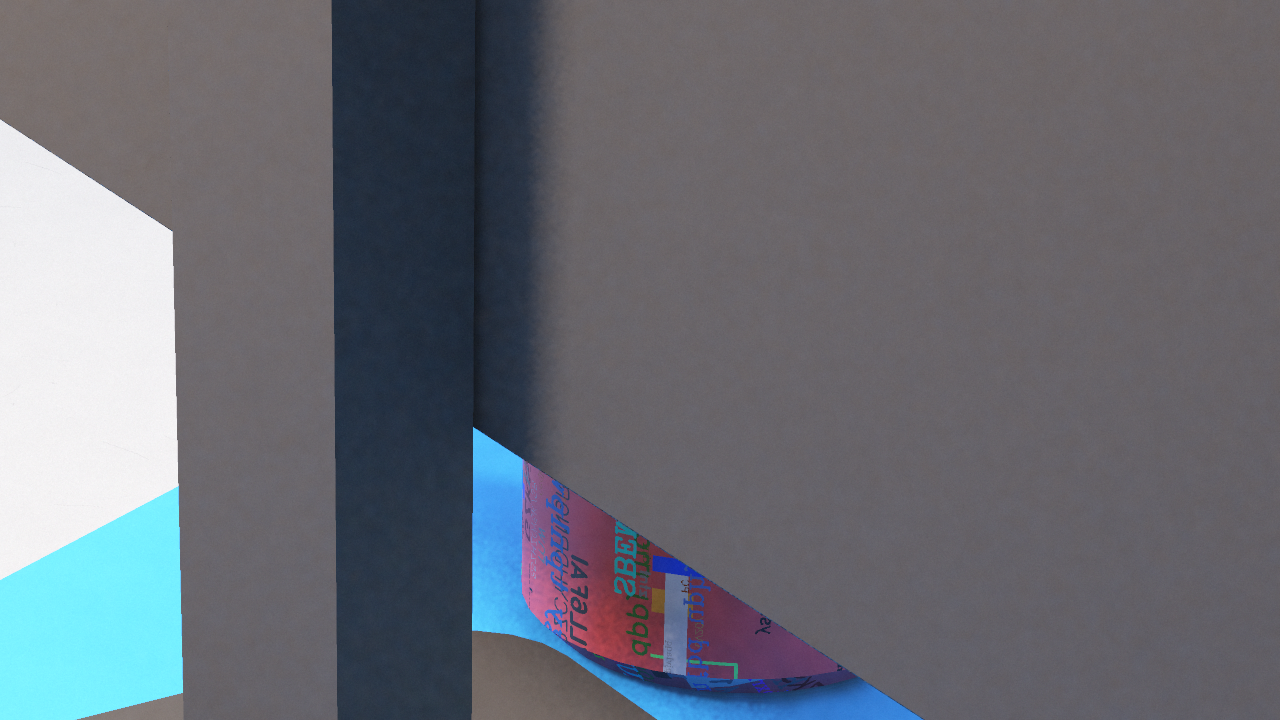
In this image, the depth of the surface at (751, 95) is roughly 58.7 centimeters.
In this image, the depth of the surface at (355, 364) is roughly 65.4 centimeters.
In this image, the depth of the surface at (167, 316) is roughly 274.1 centimeters.
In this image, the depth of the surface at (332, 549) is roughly 66.4 centimeters.
